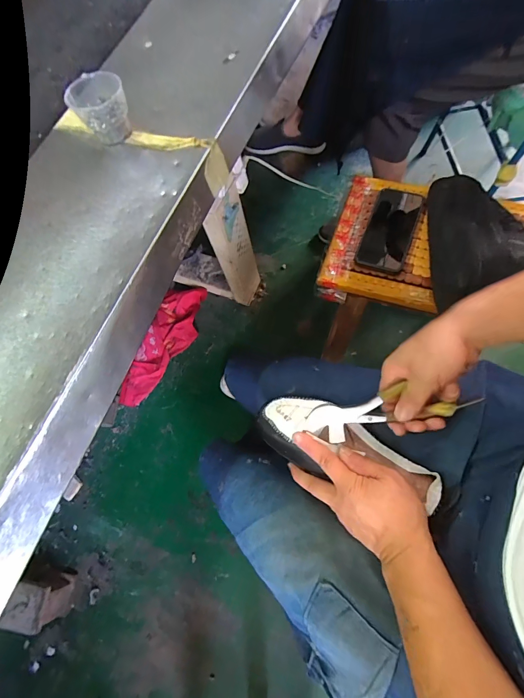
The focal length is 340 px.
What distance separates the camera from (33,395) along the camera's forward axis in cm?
32.4

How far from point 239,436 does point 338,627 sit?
0.685m

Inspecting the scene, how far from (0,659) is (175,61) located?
1307mm

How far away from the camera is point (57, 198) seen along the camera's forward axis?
39.9cm

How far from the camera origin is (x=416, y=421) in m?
0.379

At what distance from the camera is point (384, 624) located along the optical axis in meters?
0.332

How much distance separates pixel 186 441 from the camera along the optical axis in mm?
1006

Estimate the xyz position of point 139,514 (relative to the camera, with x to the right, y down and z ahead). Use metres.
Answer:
(-0.338, 0.459, 0.950)

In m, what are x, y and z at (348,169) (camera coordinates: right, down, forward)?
(0.337, -0.695, 1.333)

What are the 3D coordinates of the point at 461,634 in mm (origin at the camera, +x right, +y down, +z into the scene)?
(156, 223, 269)

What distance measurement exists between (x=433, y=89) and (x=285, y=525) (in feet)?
2.981

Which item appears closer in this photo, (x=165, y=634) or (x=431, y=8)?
(x=431, y=8)

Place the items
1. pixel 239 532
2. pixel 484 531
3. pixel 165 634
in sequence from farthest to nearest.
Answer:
pixel 165 634 > pixel 239 532 > pixel 484 531

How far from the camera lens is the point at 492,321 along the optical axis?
0.337 metres

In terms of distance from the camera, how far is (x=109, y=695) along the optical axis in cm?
82.8

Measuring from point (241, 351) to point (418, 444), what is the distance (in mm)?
731

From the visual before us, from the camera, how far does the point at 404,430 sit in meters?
0.387

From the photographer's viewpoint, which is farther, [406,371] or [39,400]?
[406,371]

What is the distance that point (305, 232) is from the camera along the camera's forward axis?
1226 millimetres

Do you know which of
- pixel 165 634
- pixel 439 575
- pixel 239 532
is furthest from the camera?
pixel 165 634

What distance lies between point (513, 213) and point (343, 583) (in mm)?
624

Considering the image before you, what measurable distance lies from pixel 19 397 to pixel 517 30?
0.936 metres

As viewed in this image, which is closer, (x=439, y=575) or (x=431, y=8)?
(x=439, y=575)
